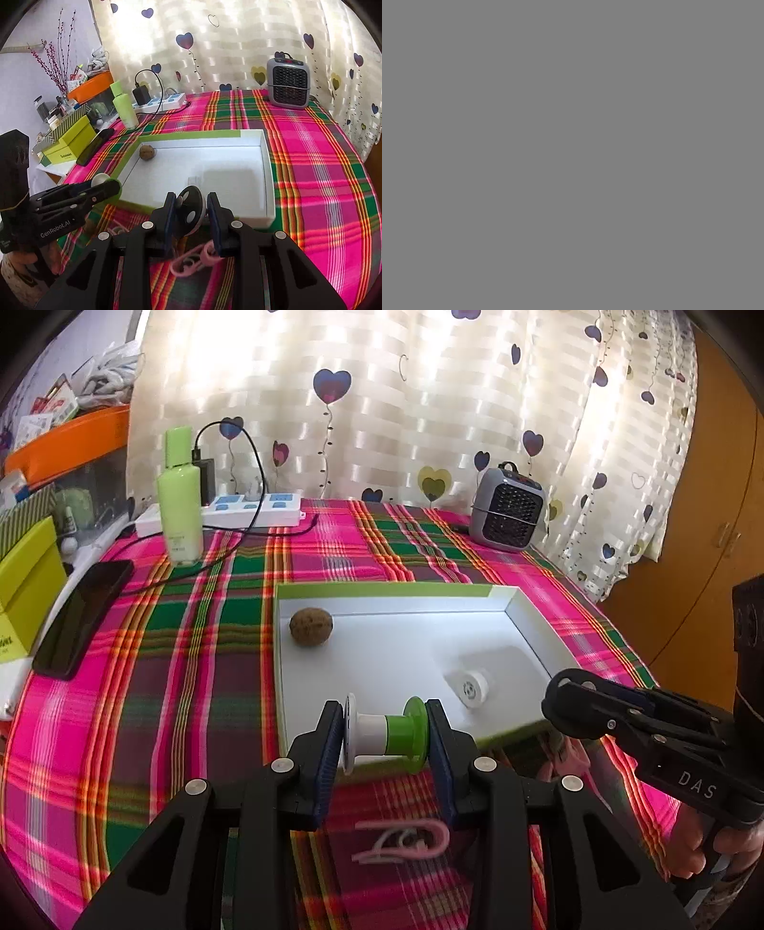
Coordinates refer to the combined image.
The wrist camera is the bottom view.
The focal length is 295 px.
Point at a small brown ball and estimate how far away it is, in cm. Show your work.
Position in the image: (311, 626)
Edge pixels: (289, 627), (333, 627)
Apparent size = 333 - 289 = 44 px
Actual size: about 3.3 cm
Distance = focal length * actual size / apparent size = 295 * 3.3 / 44 = 22.1 cm
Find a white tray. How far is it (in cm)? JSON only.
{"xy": [382, 654], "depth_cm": 23.2}
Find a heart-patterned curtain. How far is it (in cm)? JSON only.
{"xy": [382, 406], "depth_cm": 39.4}
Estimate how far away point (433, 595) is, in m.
0.27
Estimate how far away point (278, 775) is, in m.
0.07
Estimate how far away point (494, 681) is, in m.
0.23
